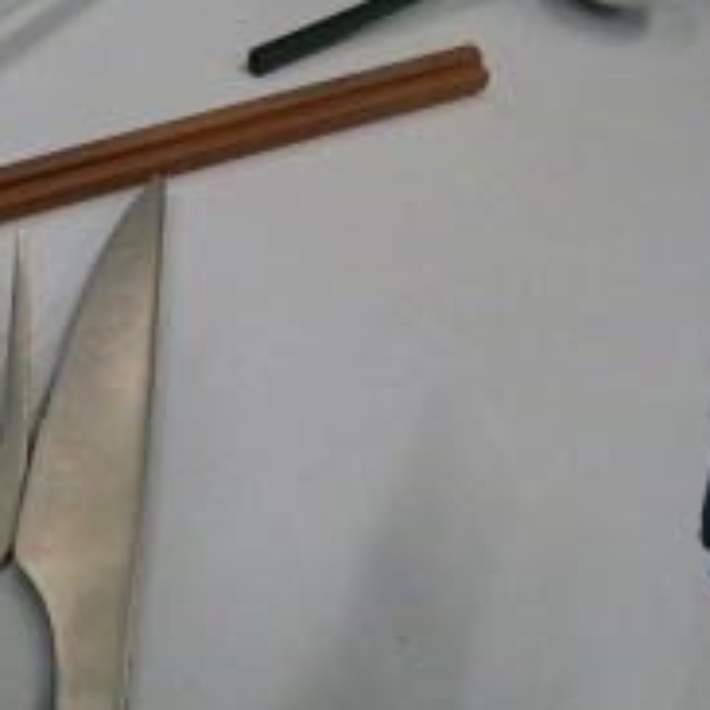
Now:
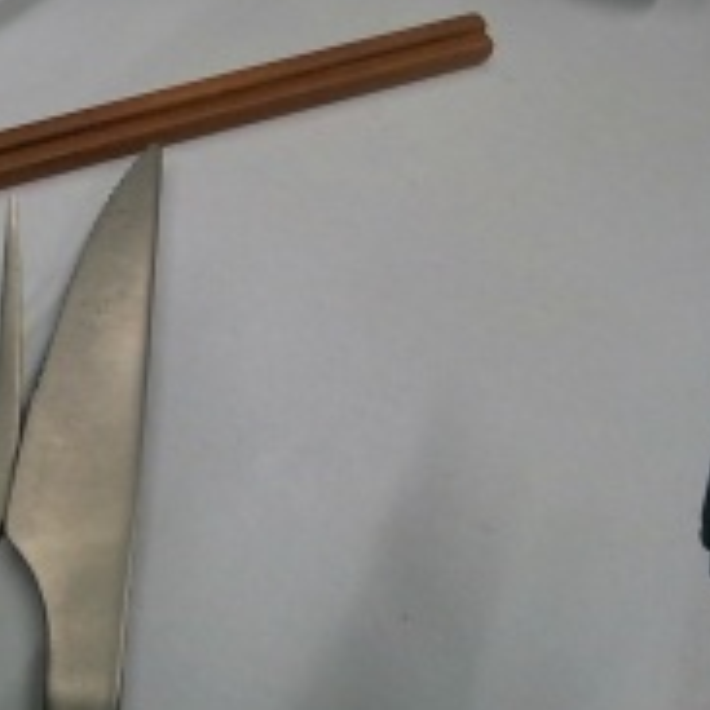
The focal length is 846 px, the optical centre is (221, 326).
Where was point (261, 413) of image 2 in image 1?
[262, 438]
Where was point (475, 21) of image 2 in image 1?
[471, 52]
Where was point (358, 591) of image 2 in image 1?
[357, 613]
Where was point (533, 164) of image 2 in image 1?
[528, 192]
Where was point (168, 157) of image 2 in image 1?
[172, 188]
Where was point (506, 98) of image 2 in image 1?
[502, 127]
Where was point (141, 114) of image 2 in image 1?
[146, 146]
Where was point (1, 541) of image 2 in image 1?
[10, 565]
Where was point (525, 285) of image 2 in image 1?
[520, 311]
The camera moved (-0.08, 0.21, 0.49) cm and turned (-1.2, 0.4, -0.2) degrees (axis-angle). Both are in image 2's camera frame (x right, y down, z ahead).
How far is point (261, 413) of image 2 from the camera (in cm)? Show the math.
Match in image 1: (262, 438)
Lens distortion: small
Without the rotation = (262, 438) rotated by (1.2, -0.4, 0.2) degrees = (256, 420)
Disparity in y = 420 - 413 = 7 px, too small to triangulate
Estimated depth ~ 15.9 cm
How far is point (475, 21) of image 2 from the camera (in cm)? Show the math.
Match in image 1: (471, 52)
Lens distortion: small
Without the rotation = (471, 52) rotated by (1.2, -0.4, 0.2) degrees = (467, 34)
Disparity in y = 34 - 21 = 13 px
Pixels from centre = 34 - 326 = -292 px
Depth = (focal length * move down - pixels from centre * move ahead) / disparity = (846 * 0.21 - (-292) * 0.49) / 13 = (177.66 - (-143.08)) / 13 = 320.74 / 13 = 24.7 cm
